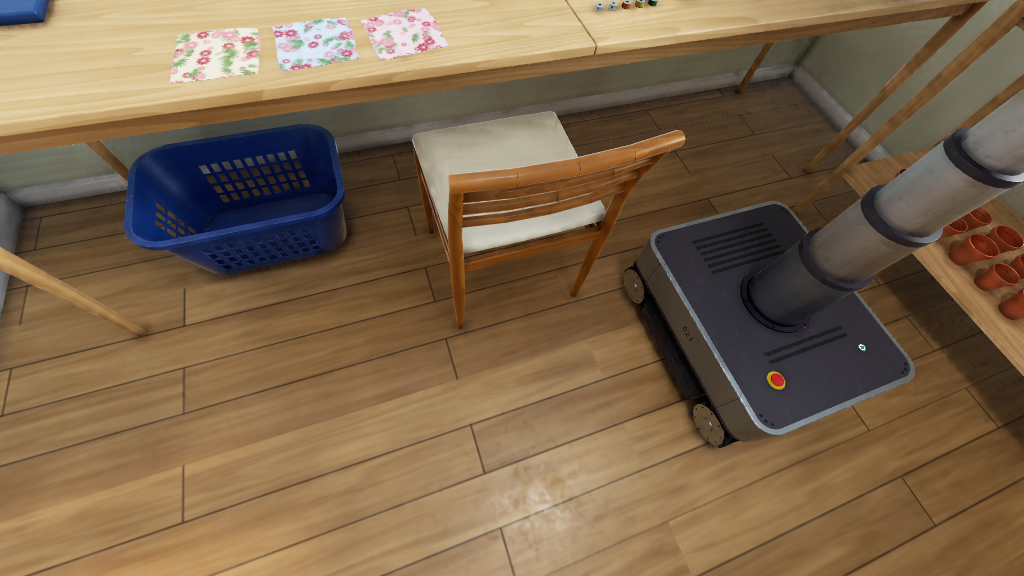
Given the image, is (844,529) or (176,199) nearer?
(844,529)

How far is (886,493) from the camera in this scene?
3.993 feet

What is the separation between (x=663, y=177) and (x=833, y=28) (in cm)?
71.6

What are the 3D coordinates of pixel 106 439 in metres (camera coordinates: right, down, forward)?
(-1.100, 0.411, 1.105)

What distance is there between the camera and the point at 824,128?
6.541 feet

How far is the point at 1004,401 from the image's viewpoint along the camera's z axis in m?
1.39

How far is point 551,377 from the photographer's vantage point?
129.3 cm

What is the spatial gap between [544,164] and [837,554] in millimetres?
1346

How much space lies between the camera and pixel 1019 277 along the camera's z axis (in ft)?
4.06

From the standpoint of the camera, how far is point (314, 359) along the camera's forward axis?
1.25 meters

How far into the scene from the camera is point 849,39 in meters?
1.87

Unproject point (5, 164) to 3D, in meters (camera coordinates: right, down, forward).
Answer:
(-1.599, -0.390, 1.286)

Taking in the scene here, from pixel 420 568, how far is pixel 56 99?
119.2 centimetres

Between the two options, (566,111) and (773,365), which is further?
(566,111)

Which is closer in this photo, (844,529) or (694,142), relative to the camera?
(844,529)

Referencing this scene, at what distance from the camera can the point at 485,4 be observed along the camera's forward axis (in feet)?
2.92

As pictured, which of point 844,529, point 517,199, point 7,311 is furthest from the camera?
point 7,311

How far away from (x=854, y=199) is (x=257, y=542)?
8.177 feet

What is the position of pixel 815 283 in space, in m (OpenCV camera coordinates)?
(0.716, -0.011, 0.961)

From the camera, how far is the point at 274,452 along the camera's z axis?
112.6cm

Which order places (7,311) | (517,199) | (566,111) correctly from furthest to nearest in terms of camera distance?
(566,111)
(7,311)
(517,199)

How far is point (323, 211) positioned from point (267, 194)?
46.0 cm

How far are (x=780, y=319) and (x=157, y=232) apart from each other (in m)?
1.79
